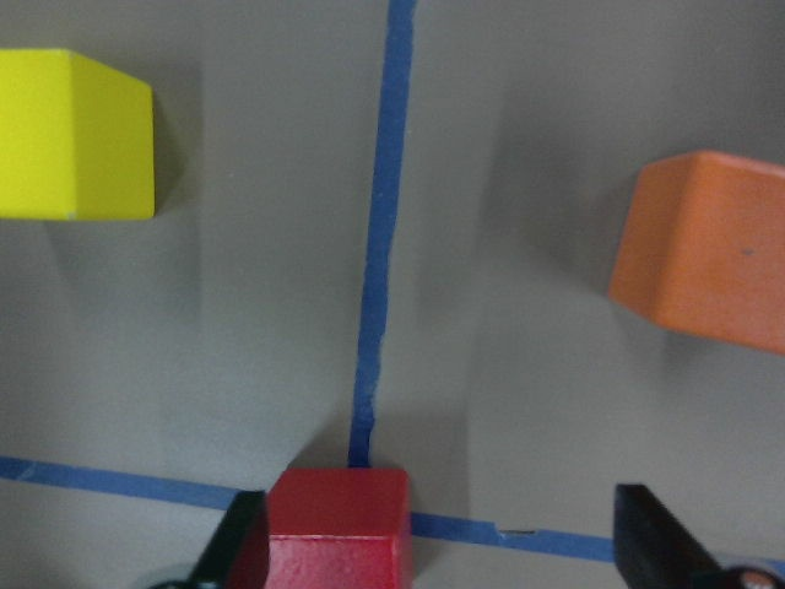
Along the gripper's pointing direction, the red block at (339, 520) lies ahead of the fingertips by 0.02 m.
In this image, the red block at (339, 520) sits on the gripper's left.
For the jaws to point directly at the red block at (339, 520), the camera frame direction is down.
